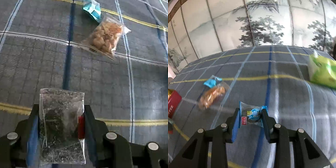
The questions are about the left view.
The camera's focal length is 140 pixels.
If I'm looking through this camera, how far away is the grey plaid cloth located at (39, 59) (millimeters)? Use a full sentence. Looking through the camera, the grey plaid cloth located at (39, 59) is about 186 mm away.
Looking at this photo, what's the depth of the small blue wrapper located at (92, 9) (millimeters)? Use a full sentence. The camera sees the small blue wrapper located at (92, 9) at a depth of 223 mm.
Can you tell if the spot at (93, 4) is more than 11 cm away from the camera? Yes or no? yes
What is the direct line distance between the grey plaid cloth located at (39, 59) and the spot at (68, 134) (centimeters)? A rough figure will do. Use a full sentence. The spot at (68, 134) lies at a distance from the grey plaid cloth located at (39, 59) of about 12 cm.
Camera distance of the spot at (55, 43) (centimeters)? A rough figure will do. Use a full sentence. The estimated depth of the spot at (55, 43) from the camera is 20 cm.
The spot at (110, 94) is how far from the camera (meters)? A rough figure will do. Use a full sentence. The camera is separated from the spot at (110, 94) by 0.20 m.
